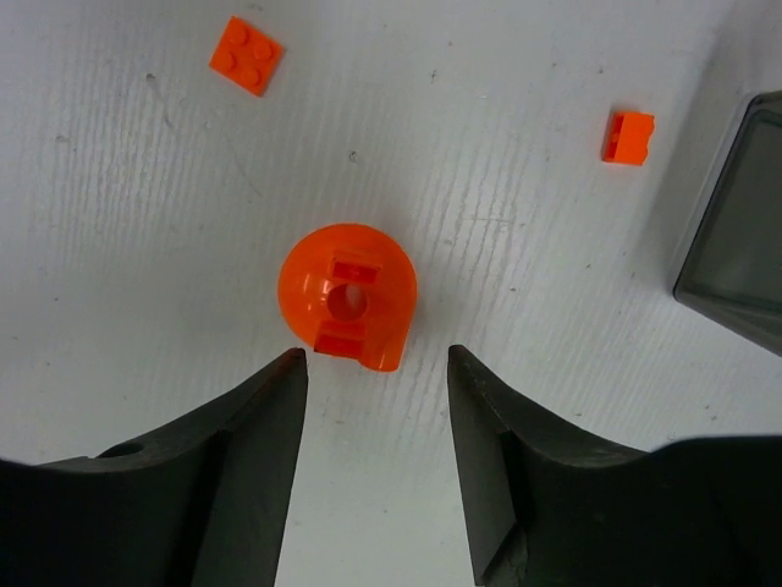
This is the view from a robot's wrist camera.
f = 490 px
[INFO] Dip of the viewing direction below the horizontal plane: 72°
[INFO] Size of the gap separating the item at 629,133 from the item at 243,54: 106 millimetres
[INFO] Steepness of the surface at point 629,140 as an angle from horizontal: 4°
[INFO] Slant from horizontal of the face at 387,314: 24°
